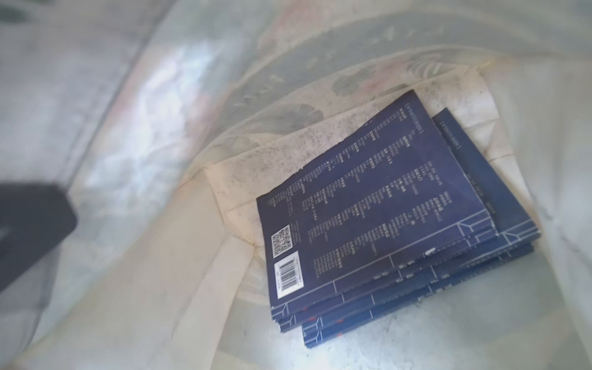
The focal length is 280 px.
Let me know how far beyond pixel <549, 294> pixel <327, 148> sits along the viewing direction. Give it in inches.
About 4.3 inches further away.
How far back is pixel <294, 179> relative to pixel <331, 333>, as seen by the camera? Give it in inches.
It's 2.7 inches farther away.
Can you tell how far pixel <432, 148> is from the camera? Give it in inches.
Roughly 8.6 inches from the viewpoint.
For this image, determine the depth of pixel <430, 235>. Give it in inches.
Estimated at 7.7 inches.
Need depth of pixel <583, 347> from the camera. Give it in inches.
6.0 inches from the camera.
